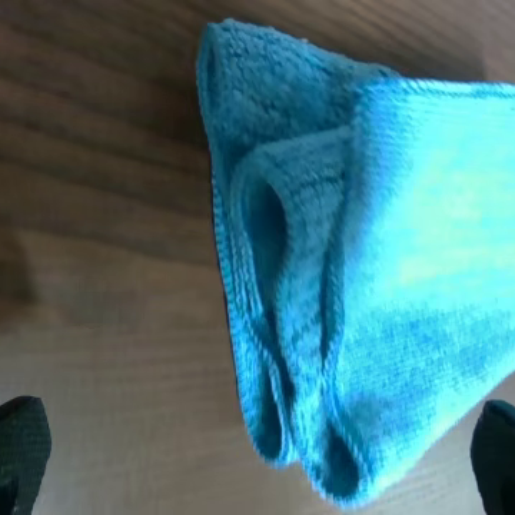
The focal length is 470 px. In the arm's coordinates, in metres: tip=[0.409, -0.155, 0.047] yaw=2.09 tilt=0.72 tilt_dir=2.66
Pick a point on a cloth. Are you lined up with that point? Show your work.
Cloth: pixel (382, 170)
Where the gripper would land, going straight down: (142, 354)
Error right in the picture ≈ 0.056 m
Error up in the picture ≈ 0.056 m
Picture right, in the arm's axes = (cos(yaw), sin(yaw)) = (cos(2.09), sin(2.09)) = (-0.496, 0.868)
Picture up, in the arm's axes = (-sin(yaw), cos(yaw)) = (-0.868, -0.496)
Move = error right * picture right + error up * picture up = 0.056 * (-0.496, 0.868) + 0.056 * (-0.868, -0.496) = (-0.076, 0.021) m
Goal = tip + move = (0.409, -0.155) + (-0.076, 0.021) = (0.333, -0.134) m
Distance to move = sqrt((-0.076)^2 + 0.021^2) = 0.079 m
Lined up (within 0.02 m)? 0.079 >= 0.02, so no
